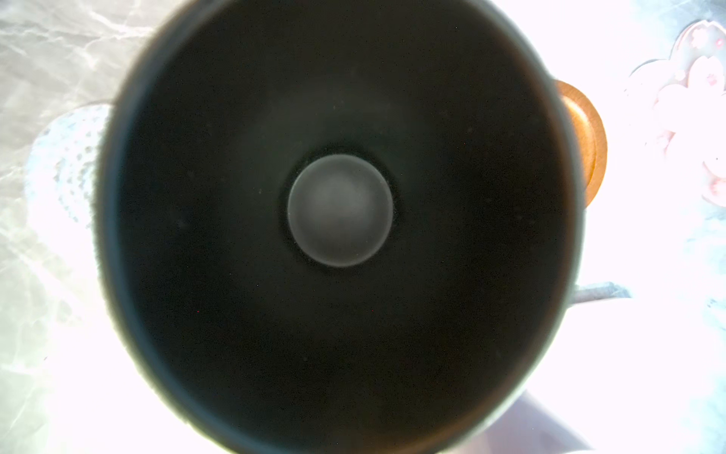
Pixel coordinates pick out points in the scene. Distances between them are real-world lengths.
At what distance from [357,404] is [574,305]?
23.3 cm

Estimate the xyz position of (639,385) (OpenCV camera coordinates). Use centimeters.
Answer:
(25.5, 13.6, 22.7)

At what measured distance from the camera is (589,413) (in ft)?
0.733

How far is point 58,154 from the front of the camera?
0.560 feet

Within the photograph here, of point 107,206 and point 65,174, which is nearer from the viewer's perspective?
point 107,206

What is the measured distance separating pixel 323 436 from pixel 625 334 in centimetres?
29.9

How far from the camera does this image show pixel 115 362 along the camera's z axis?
0.184 m

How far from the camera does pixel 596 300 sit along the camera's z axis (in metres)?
0.223

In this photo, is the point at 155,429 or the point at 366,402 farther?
the point at 155,429

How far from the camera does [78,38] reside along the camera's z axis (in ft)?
0.570

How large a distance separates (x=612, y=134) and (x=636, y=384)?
0.207 m

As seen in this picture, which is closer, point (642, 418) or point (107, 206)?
point (107, 206)

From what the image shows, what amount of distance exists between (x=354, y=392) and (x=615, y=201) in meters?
0.279

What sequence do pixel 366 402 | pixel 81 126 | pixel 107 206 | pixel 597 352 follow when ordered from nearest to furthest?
pixel 107 206 < pixel 366 402 < pixel 81 126 < pixel 597 352

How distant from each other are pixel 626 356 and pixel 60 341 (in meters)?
0.451

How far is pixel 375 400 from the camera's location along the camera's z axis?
6.7cm

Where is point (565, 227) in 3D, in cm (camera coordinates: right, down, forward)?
(4.2, 0.1, 5.1)

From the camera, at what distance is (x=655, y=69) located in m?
0.221

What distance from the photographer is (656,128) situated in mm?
223

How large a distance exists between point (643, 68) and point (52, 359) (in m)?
0.512

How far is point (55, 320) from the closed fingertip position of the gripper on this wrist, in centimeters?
22.6

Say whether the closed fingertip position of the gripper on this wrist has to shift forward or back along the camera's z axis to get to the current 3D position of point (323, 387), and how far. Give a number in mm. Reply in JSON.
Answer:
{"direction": "back", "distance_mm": 23}

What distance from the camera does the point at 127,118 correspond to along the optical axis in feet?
0.157

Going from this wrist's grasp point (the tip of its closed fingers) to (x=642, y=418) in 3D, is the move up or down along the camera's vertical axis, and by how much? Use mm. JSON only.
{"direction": "down", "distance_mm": 114}

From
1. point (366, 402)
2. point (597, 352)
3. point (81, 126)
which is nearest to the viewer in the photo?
point (366, 402)

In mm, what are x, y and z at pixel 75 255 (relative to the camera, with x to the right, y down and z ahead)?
(-195, 21, 177)

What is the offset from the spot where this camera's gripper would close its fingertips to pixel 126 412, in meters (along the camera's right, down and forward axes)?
(-0.166, 0.079, 0.092)
